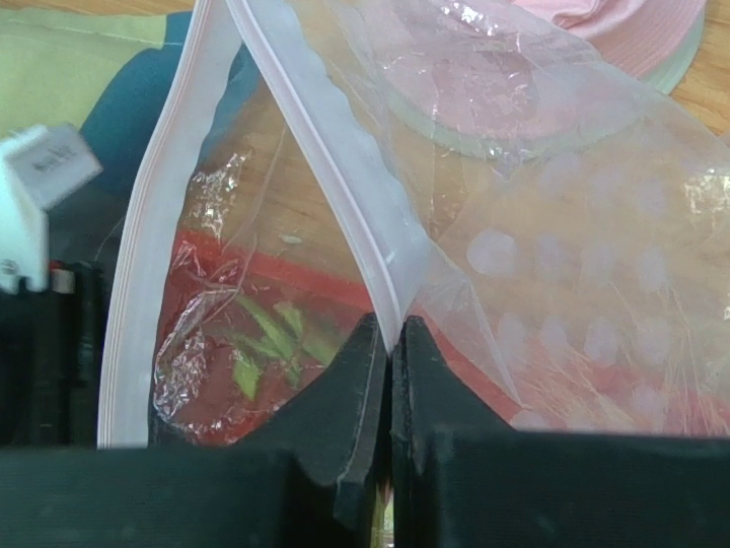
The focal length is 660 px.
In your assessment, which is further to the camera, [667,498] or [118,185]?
[118,185]

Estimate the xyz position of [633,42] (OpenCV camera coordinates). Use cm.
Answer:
(17.5, -15.1, 41.3)

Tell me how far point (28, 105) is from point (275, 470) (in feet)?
1.24

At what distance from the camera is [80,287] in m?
0.27

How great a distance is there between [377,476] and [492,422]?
0.02 meters

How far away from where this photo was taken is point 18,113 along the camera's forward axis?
353 millimetres

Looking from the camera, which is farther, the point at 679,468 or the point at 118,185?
the point at 118,185

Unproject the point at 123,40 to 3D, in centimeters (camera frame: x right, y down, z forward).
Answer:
(-14.9, -14.5, 40.4)

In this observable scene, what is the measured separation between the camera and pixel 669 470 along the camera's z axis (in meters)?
0.03

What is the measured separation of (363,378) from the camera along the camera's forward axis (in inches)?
4.13

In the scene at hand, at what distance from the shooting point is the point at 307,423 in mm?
87

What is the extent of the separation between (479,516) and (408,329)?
10.0 centimetres

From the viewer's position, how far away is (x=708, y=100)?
473mm

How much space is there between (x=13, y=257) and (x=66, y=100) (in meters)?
0.14

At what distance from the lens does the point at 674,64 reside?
0.47 metres

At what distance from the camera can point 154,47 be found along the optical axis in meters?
0.40

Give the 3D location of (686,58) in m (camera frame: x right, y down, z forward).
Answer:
(0.242, -0.162, 0.476)

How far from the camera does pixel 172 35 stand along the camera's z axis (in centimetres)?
41.6

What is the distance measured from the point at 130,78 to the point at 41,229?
15.1 centimetres

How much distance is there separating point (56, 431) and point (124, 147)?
19.0 centimetres
